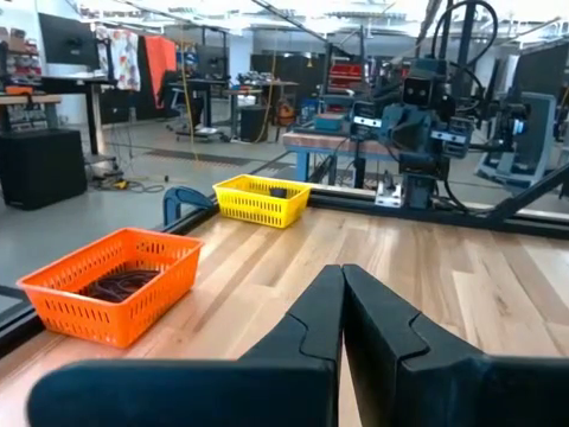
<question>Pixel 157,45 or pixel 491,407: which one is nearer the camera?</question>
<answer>pixel 491,407</answer>
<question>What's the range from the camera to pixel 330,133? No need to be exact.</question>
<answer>74 inches</answer>
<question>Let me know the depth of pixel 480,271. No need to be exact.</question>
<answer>21 inches</answer>
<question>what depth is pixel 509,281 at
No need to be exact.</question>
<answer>20 inches</answer>
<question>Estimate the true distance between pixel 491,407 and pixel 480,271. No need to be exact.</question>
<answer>22 inches</answer>
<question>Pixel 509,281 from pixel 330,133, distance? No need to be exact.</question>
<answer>58 inches</answer>
